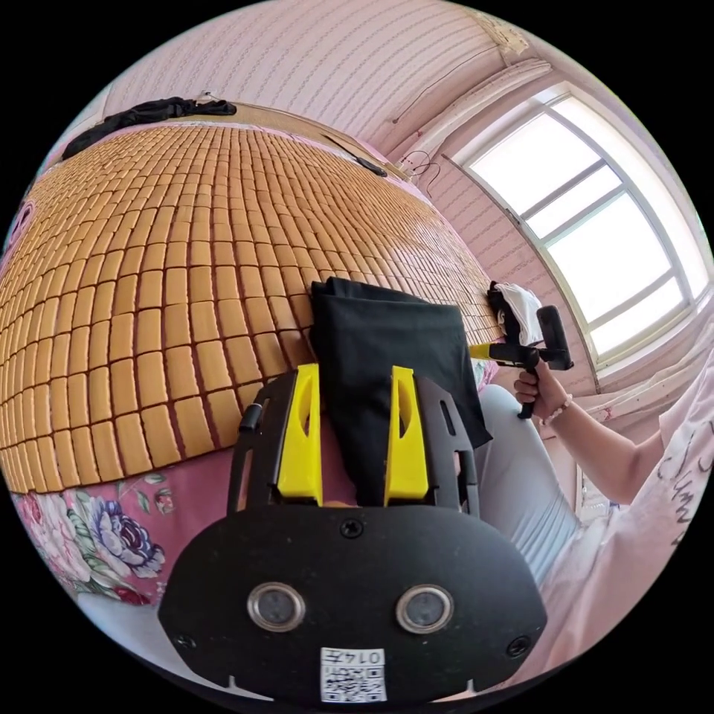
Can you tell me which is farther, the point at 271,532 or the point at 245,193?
the point at 245,193

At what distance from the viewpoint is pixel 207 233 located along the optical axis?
15.6cm

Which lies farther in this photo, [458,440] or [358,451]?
[358,451]

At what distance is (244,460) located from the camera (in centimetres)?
6.6

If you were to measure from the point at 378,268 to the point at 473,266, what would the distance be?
72.9 cm

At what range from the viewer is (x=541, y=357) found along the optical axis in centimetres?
25.7

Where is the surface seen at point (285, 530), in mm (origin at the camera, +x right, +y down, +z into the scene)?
(-20, 44, 43)

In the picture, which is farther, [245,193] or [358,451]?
[245,193]

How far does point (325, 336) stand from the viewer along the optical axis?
17.1 centimetres

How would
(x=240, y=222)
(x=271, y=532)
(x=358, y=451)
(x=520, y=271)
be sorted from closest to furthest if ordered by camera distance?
1. (x=271, y=532)
2. (x=358, y=451)
3. (x=240, y=222)
4. (x=520, y=271)

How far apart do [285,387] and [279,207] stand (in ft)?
0.956

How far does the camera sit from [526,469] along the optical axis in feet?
0.755

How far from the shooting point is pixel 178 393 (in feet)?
0.342

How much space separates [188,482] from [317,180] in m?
0.530

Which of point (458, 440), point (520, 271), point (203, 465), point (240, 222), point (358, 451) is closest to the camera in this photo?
point (458, 440)

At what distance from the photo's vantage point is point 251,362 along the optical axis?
143 mm

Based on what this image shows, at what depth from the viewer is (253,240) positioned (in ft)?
0.616

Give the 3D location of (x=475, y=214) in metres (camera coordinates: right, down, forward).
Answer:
(0.885, -1.142, 1.201)

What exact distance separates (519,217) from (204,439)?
200.6 cm

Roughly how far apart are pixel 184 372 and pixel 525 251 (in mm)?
1767

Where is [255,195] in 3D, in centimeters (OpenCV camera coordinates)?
(-15.4, -25.1, 22.5)

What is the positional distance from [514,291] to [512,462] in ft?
1.937

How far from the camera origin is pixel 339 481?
144 mm
